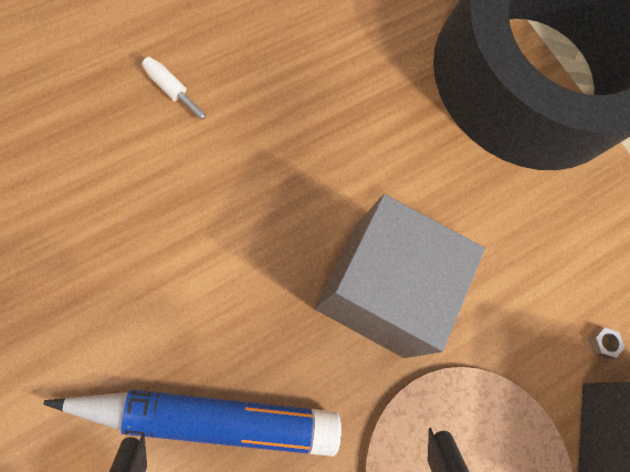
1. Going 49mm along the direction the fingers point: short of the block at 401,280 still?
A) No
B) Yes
B) Yes
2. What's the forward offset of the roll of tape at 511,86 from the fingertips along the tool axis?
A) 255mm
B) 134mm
B) 134mm
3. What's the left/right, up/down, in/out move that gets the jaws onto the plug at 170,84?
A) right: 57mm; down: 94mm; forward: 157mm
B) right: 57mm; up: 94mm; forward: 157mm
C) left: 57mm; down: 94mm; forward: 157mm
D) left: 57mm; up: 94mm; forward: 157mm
D) left: 57mm; up: 94mm; forward: 157mm
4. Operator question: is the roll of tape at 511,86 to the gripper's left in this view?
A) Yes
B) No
B) No
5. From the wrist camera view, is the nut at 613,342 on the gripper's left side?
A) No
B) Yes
A) No
